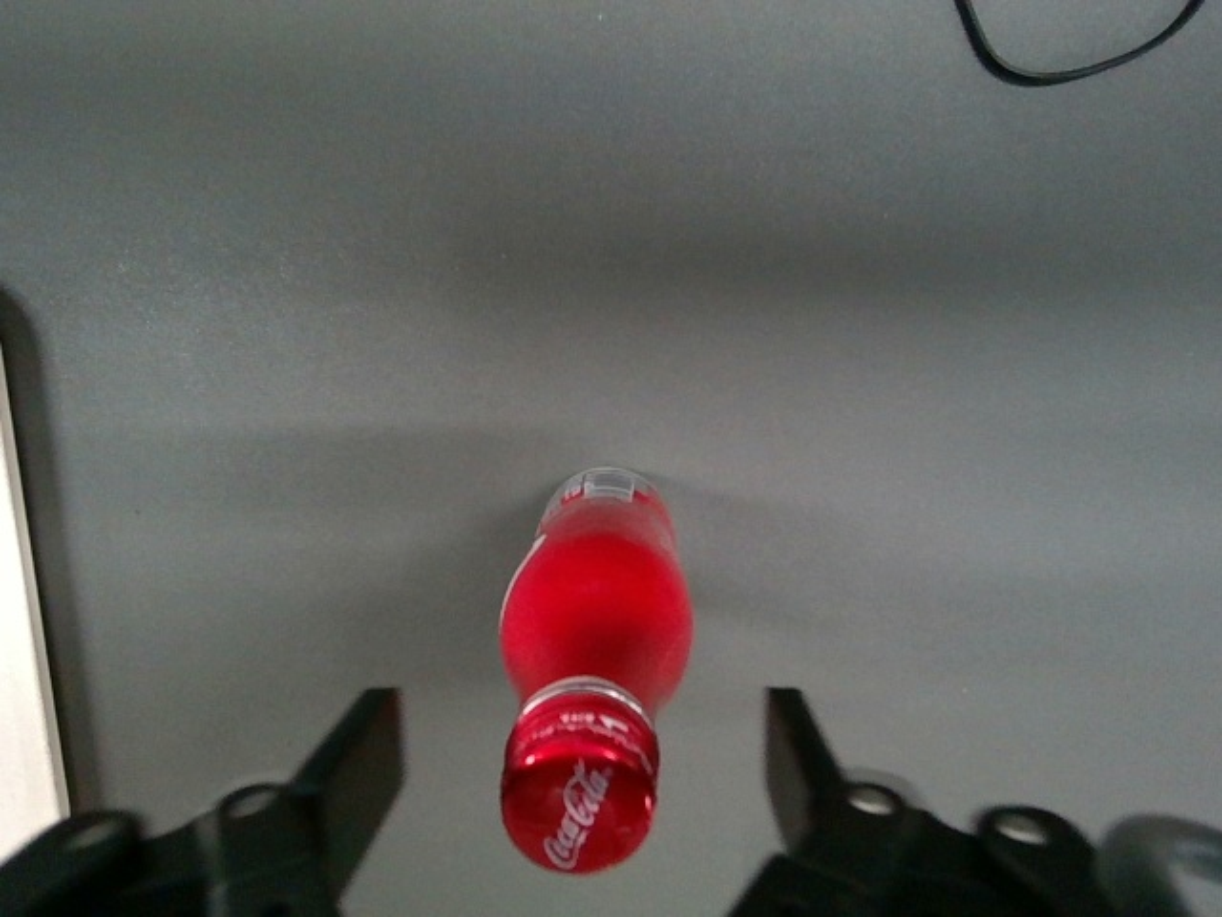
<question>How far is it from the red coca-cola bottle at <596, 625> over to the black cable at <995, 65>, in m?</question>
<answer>approximately 0.265 m</answer>
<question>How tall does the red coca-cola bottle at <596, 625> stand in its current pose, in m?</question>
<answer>approximately 0.186 m</answer>
